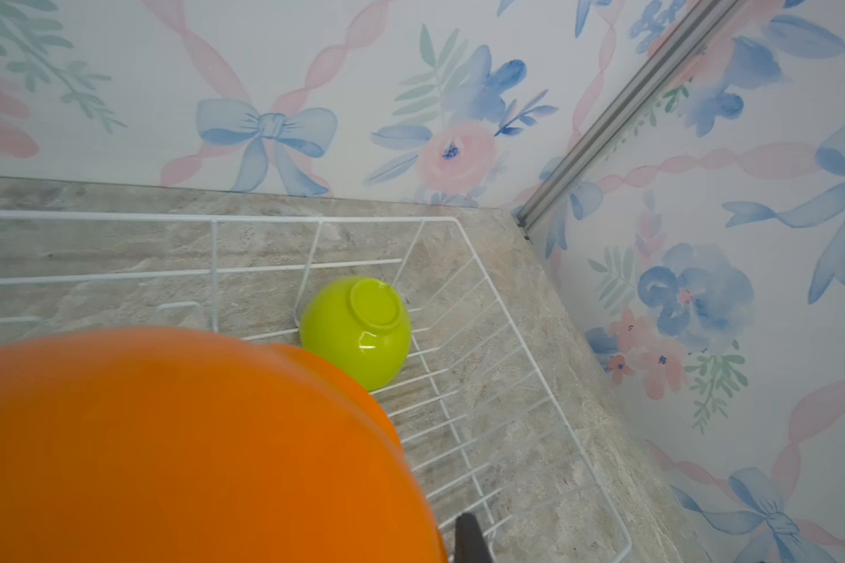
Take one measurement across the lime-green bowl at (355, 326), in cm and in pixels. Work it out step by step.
Physical size ≈ 9.9 cm
Edges: (315, 296), (406, 356)
Size in the image = sqrt((406 - 315)^2 + (356 - 296)^2) = 109 px
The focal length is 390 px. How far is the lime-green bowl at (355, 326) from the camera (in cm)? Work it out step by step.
Distance from the camera = focal length * physical size / size in the image = 390 * 9.9 / 109 = 35.4 cm
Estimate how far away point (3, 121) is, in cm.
32.2
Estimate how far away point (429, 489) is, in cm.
38.5
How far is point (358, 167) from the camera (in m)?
0.52
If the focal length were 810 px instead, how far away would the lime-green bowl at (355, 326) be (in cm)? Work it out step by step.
Distance from the camera = focal length * physical size / size in the image = 810 * 9.9 / 109 = 73.6 cm
